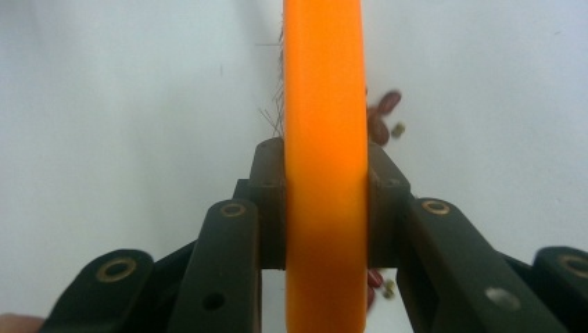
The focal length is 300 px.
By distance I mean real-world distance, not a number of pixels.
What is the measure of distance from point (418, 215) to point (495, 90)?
0.153m

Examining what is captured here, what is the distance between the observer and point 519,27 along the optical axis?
0.604 feet

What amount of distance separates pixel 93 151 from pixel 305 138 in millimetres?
168

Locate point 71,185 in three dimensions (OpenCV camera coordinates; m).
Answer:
(-0.131, 0.011, 0.177)

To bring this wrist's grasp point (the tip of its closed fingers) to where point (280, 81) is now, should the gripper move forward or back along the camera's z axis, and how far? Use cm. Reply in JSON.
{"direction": "forward", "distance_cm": 7.1}

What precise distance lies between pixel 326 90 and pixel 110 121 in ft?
0.548

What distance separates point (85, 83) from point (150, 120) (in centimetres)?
5.1

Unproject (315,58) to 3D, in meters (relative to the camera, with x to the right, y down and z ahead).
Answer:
(0.005, -0.024, 0.068)

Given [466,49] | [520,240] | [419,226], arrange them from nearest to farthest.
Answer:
1. [419,226]
2. [520,240]
3. [466,49]

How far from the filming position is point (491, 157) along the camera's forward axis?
0.170 meters

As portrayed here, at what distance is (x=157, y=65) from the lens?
0.189 meters

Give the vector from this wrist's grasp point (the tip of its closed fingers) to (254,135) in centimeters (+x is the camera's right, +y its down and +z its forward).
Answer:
(-3.2, -2.5, 6.5)

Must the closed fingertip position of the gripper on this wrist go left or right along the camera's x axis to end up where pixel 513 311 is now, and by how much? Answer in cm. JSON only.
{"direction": "right", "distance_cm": 2.3}

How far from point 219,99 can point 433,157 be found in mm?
130

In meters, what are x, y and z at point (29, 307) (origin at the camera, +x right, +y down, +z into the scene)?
(-0.145, 0.077, 0.165)

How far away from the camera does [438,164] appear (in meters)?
0.170

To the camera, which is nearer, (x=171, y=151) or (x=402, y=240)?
(x=402, y=240)

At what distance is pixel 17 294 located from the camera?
0.166 metres

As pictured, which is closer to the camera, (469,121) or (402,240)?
(402,240)

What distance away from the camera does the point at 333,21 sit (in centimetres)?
6.9

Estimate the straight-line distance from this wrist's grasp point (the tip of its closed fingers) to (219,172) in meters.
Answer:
0.081

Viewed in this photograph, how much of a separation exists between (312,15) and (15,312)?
0.214 metres

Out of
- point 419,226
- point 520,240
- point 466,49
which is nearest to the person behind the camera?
point 419,226

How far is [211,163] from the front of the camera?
0.176 metres

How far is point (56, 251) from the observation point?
170mm

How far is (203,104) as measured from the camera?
0.183 m

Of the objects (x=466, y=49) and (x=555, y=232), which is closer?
(x=555, y=232)
